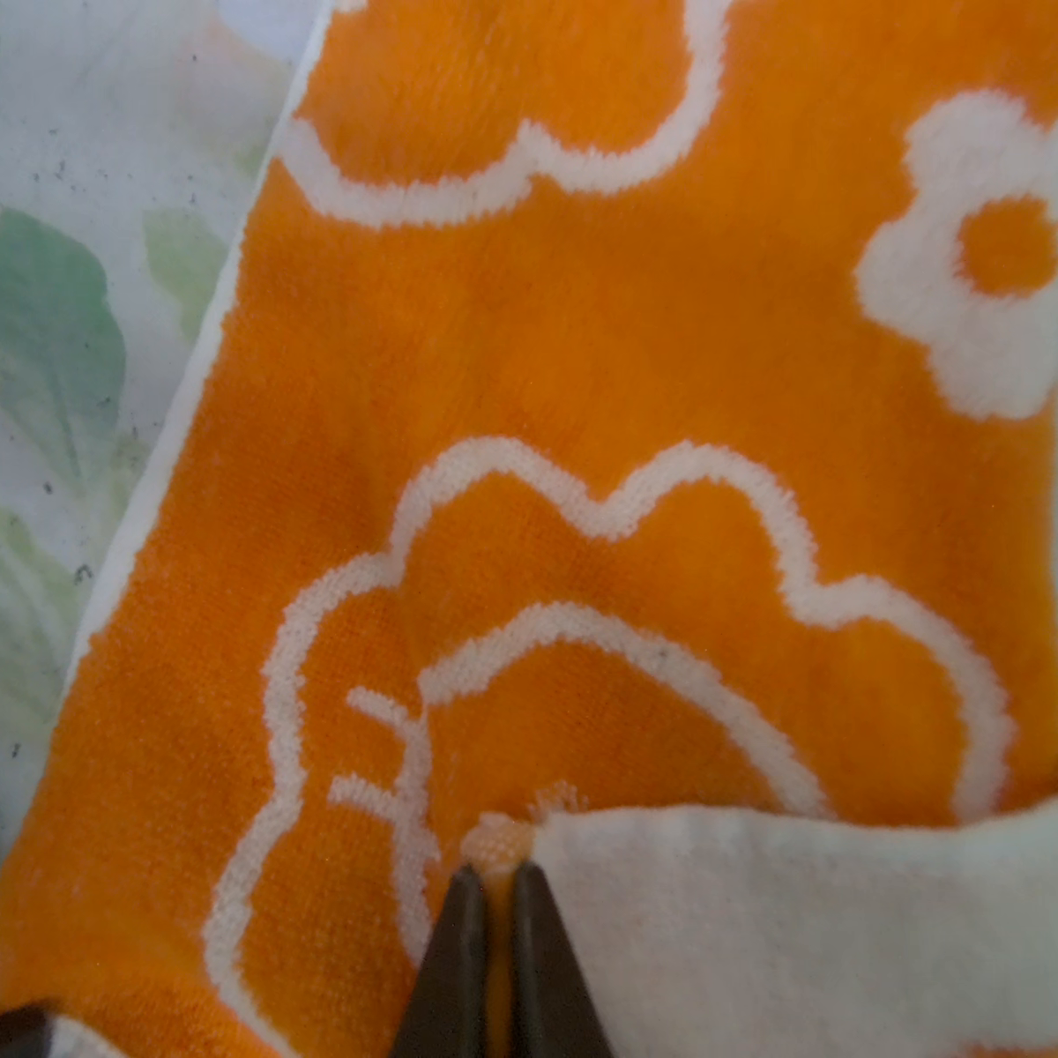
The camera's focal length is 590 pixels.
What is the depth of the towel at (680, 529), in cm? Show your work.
Real size ~ 16.5 cm
Edges: (120, 529), (1050, 529)
Apparent size = 1050 - 120 = 930 px
Distance from the camera = focal length * real size / apparent size = 590 * 16.5 / 930 = 10.5 cm
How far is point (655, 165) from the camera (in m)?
0.103
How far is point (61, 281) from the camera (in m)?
0.118
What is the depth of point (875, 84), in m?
0.100
